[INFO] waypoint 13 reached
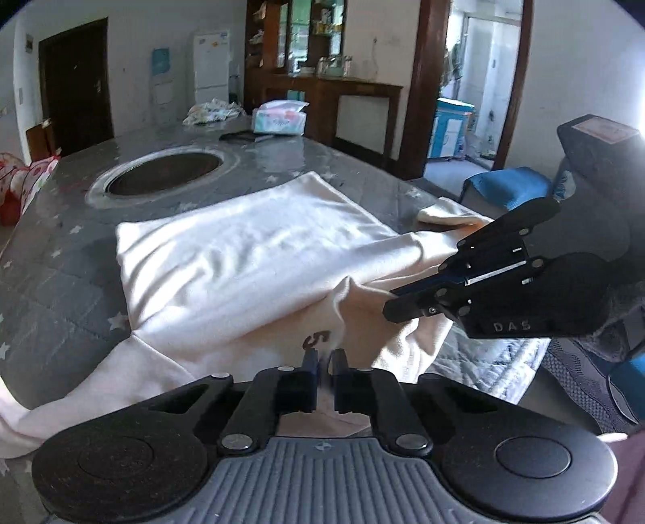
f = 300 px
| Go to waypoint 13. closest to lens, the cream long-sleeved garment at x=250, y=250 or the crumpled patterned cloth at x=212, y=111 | cream long-sleeved garment |
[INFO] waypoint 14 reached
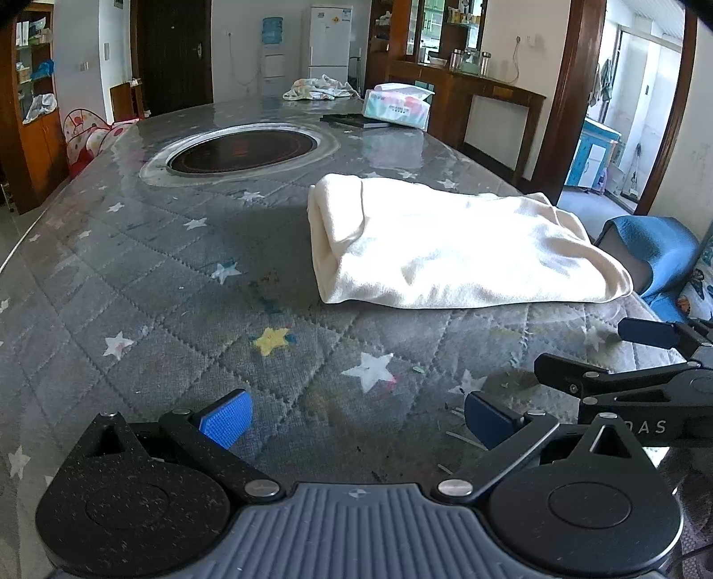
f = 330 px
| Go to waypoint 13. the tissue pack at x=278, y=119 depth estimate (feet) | 2.0 |
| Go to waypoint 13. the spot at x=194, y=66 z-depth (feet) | 9.2 |
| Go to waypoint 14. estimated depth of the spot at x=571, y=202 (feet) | 7.0 |
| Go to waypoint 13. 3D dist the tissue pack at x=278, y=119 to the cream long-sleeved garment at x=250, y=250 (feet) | 1.6 |
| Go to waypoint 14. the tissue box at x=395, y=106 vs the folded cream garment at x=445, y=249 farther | tissue box |
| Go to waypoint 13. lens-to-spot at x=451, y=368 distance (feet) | 0.7 |
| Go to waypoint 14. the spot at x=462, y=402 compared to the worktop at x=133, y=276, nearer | spot at x=462, y=402 |
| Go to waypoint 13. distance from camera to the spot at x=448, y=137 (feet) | 8.7 |
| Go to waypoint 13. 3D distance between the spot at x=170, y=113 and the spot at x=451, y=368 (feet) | 14.9 |
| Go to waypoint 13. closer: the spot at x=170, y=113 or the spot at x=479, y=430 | spot at x=479, y=430 |
